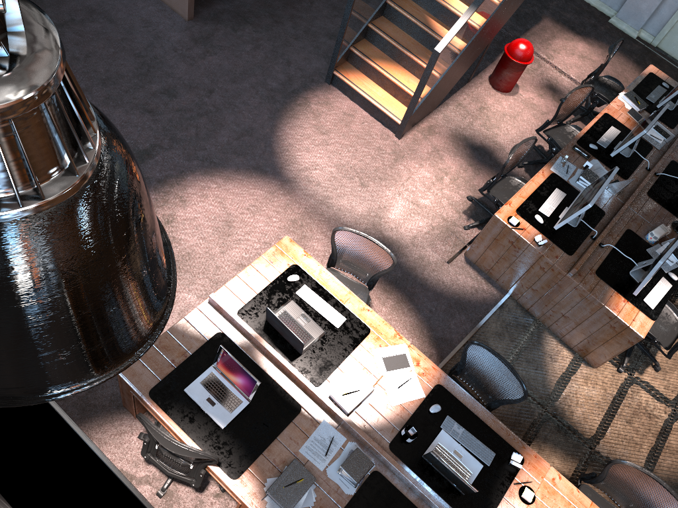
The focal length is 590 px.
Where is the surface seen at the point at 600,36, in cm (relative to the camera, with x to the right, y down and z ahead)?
(419, -350, 941)

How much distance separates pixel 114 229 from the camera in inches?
29.8

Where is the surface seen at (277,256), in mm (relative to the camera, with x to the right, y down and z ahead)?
(-509, 24, 4828)

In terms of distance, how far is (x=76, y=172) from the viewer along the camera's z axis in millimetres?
691

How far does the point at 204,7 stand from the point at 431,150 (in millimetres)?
3412

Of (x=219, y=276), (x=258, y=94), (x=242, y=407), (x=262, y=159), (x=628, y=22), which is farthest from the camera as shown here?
(x=628, y=22)

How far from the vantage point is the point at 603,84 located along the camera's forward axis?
7.85 m

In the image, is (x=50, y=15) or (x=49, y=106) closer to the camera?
(x=49, y=106)

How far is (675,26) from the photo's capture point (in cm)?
931

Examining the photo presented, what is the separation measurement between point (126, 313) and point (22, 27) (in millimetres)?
410

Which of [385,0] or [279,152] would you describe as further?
[385,0]

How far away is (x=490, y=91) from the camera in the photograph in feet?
26.0

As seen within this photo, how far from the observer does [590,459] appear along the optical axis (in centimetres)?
535

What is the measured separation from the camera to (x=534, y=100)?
806cm

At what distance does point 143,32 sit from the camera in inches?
273

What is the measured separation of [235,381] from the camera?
4.08 meters

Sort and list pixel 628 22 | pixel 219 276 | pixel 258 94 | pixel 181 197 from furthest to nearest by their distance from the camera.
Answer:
1. pixel 628 22
2. pixel 258 94
3. pixel 181 197
4. pixel 219 276

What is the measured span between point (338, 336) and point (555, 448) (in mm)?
2390

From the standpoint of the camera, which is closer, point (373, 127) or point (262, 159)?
point (262, 159)

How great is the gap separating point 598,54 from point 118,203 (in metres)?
9.87

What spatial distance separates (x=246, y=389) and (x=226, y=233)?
2068 millimetres

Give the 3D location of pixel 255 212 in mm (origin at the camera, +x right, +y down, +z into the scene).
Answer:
(-838, -417, 5918)

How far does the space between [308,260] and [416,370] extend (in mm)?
1245
